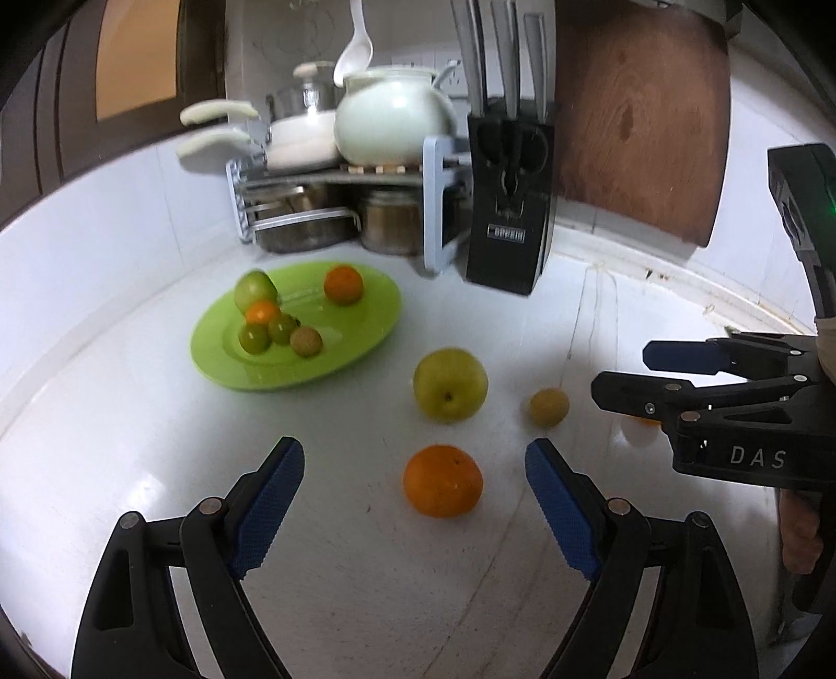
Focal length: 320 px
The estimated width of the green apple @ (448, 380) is 4.7 centimeters.
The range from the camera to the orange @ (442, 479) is 14.8 centimeters.
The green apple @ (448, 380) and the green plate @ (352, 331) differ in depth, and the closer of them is the green apple.
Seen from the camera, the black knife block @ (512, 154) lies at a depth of 25.2 centimeters.
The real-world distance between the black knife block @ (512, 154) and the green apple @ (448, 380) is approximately 22.5 centimeters.
